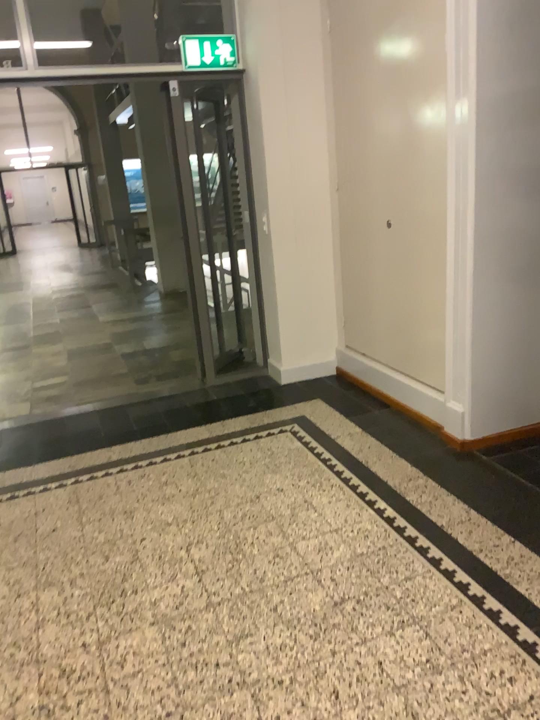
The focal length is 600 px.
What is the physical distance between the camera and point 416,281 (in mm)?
3354

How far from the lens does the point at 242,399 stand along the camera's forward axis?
4188mm

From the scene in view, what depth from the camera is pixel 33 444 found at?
3.71 meters

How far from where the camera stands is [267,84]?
149 inches

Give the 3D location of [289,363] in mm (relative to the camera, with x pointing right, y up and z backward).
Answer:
(154, -79, -4414)

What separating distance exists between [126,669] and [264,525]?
34.6 inches

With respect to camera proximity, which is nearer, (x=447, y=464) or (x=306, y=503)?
(x=306, y=503)

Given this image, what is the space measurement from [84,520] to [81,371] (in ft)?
7.66

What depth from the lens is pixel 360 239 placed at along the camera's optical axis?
3920mm

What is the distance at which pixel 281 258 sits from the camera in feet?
13.6

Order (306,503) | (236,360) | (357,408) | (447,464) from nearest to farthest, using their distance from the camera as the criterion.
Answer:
(306,503)
(447,464)
(357,408)
(236,360)

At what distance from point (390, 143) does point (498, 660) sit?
260 cm

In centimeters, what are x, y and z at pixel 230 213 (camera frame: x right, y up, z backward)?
(-31, 113, -489)

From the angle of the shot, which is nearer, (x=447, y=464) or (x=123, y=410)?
(x=447, y=464)

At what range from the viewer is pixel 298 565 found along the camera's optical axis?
2.35 meters

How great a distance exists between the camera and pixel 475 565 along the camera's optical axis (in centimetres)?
225

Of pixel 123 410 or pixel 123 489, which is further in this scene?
pixel 123 410

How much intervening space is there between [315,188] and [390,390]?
4.86 ft

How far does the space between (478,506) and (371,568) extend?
2.09 ft

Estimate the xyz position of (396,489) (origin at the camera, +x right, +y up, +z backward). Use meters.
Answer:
(0.60, -0.65, -2.83)

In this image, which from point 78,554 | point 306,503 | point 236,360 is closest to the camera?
point 78,554

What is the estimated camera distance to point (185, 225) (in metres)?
4.15

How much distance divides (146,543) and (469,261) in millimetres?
1988
